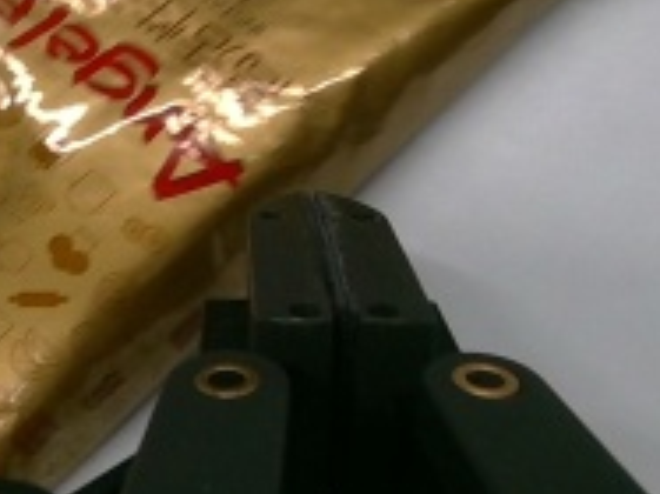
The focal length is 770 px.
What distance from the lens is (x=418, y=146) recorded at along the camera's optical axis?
143 millimetres

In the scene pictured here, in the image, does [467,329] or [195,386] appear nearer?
[195,386]

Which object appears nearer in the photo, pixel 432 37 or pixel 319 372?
pixel 319 372

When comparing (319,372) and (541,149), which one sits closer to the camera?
(319,372)

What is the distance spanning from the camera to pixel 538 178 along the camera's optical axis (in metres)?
0.140

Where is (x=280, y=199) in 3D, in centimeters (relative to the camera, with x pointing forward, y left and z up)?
(10.7, 0.7, 0.7)

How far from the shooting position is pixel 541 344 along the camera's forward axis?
12.7cm

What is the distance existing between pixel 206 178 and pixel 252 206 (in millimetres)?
10

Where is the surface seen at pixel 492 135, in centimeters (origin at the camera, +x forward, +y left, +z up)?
(14.3, -2.9, 2.0)

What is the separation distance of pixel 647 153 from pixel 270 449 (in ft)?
0.344

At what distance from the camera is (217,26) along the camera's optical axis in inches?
4.84

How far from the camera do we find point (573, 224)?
0.447 feet

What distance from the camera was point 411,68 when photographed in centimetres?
12.7

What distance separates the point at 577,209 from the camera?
13.7cm

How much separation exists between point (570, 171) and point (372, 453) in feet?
0.257

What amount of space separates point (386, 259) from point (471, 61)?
0.198ft

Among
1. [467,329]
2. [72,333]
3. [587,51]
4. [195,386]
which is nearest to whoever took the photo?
[195,386]

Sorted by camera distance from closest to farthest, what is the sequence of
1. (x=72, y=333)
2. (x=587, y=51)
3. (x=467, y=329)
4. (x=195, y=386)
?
(x=195, y=386)
(x=72, y=333)
(x=467, y=329)
(x=587, y=51)

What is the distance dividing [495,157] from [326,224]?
0.055 m

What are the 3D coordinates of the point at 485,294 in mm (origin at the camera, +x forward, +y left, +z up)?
(131, -25, -8)

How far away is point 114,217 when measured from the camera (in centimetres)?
11.3

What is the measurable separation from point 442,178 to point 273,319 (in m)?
0.069

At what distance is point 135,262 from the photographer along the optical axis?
4.39 inches
